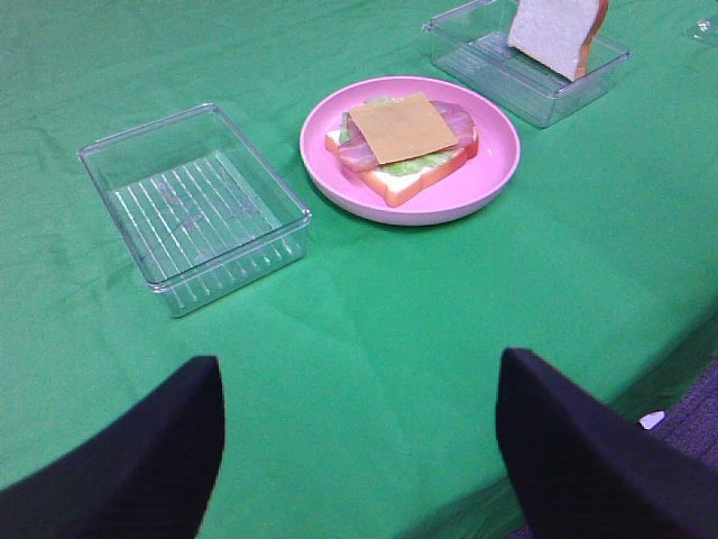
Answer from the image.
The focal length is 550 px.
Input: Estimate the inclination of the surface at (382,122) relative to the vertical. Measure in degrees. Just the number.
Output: 89
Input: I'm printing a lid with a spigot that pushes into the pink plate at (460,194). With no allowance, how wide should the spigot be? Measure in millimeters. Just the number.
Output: 200
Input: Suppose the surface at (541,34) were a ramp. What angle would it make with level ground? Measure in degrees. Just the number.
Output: 84
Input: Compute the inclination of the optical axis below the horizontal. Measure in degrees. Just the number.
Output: 51
